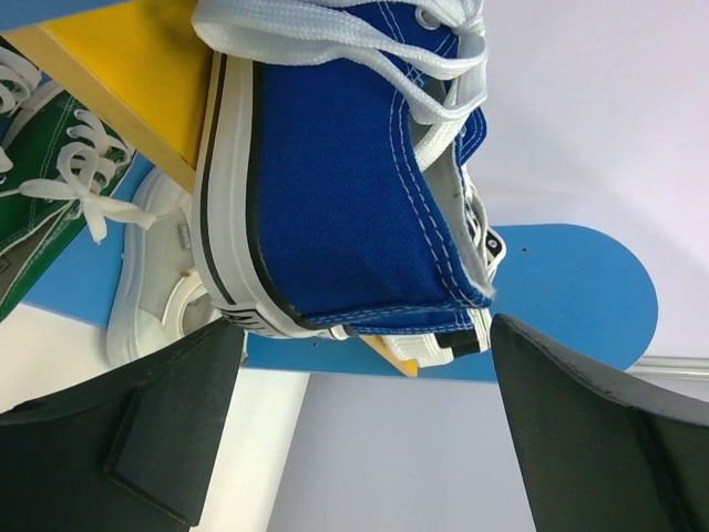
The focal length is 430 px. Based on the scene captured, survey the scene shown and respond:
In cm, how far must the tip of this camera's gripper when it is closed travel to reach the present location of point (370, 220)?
4.7

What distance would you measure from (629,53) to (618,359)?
0.314 m

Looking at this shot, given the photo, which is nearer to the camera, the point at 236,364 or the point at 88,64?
the point at 88,64

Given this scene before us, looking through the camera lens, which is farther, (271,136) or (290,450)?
(290,450)

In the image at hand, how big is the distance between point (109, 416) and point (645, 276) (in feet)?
1.804

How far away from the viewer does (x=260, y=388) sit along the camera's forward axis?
0.701 m

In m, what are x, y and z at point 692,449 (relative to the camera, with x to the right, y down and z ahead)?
(0.043, 0.024, 0.055)

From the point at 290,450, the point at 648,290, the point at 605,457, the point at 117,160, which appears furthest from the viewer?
the point at 290,450

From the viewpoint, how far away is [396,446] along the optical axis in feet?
2.658

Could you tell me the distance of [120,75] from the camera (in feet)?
0.359

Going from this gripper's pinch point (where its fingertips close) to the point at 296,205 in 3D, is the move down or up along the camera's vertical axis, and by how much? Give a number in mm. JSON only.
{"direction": "up", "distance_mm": 36}

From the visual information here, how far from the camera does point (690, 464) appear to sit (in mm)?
56

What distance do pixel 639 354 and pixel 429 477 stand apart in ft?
1.476

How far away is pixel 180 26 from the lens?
0.421 feet

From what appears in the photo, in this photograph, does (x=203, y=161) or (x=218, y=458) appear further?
(x=218, y=458)

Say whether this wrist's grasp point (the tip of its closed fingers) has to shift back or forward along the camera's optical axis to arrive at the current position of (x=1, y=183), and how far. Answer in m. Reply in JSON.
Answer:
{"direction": "forward", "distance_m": 0.134}

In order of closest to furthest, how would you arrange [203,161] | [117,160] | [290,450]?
1. [203,161]
2. [117,160]
3. [290,450]

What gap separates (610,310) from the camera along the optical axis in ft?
1.581

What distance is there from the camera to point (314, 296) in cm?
12.3

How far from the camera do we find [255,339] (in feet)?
1.959

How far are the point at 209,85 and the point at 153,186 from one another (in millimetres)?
350

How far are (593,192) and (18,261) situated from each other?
0.601 meters

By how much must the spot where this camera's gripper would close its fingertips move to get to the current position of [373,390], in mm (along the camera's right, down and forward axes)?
(27, 237, 745)

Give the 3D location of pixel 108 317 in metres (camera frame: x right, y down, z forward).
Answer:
(-0.243, 0.049, 0.413)

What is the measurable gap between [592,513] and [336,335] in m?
0.143

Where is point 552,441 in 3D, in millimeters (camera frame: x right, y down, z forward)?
(44, 40, 98)

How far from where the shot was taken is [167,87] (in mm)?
125
